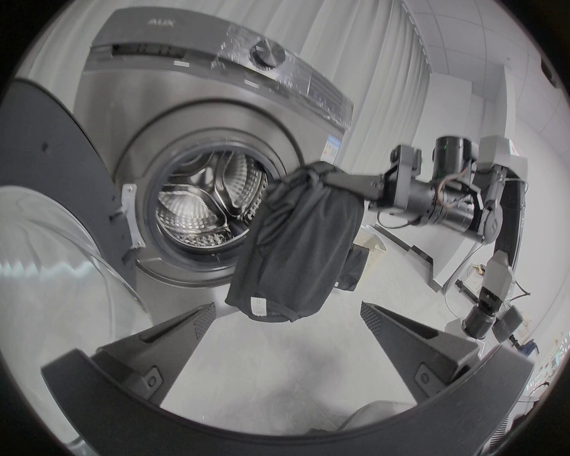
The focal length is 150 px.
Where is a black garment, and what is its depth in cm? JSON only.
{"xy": [305, 223], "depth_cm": 18.0}
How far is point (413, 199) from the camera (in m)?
0.144
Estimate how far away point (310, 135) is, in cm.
32.8
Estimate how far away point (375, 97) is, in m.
0.863
